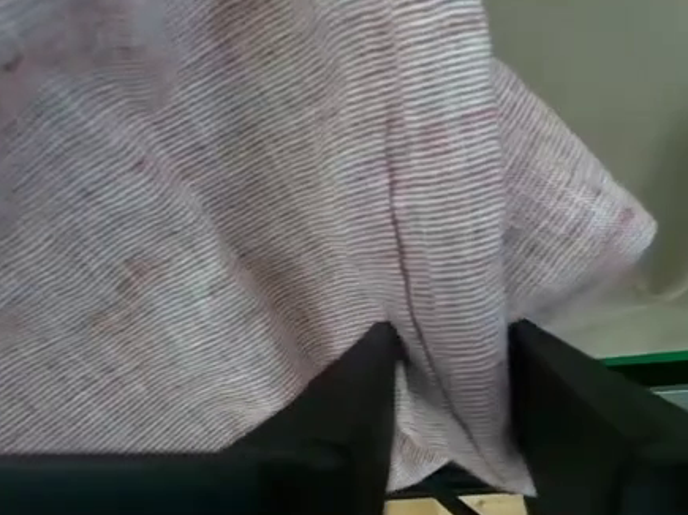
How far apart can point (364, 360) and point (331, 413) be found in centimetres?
1.8

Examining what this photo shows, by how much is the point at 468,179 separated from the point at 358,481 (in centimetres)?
5.3

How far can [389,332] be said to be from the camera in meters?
0.10

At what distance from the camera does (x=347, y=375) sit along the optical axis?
7.8 cm

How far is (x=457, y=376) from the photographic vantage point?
0.10 metres

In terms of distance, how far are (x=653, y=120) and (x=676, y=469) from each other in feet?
0.59

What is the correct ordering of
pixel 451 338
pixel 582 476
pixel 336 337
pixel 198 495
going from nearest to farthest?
pixel 198 495 → pixel 582 476 → pixel 451 338 → pixel 336 337

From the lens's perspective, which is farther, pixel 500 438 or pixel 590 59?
pixel 590 59

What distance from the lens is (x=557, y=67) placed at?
18.6 cm

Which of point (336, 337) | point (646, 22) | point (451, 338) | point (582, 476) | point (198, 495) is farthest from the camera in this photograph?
point (646, 22)

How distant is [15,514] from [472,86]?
0.08 meters

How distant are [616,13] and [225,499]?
8.11 inches

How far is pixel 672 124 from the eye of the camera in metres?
0.19

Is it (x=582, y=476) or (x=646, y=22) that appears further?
(x=646, y=22)

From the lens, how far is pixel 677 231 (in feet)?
0.64

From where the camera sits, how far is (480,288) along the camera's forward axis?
0.09 meters

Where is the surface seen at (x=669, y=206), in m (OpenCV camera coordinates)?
(0.130, -0.021, 0.193)

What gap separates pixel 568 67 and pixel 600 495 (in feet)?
0.55

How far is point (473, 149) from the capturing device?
0.294 ft

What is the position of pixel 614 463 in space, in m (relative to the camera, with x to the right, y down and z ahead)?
(0.034, 0.026, 0.061)

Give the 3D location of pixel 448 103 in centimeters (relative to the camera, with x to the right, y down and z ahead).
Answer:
(1.8, -2.7, 8.9)

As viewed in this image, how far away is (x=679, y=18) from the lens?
17.6 centimetres

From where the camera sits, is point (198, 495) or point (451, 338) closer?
point (198, 495)
